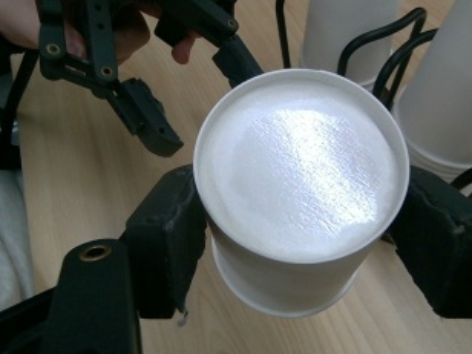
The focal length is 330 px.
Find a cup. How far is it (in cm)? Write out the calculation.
Pixel: (299, 160)
Edges: (201, 130), (374, 240)
Apparent size = √((374 - 201)² + (240 - 130)²) = 205 px
Actual size ≈ 5.2 cm
Depth = focal length · actual size / apparent size = 330 · 5.2 / 205 = 8.4 cm
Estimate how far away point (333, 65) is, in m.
0.245
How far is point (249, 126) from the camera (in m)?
0.093
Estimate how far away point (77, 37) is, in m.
0.165
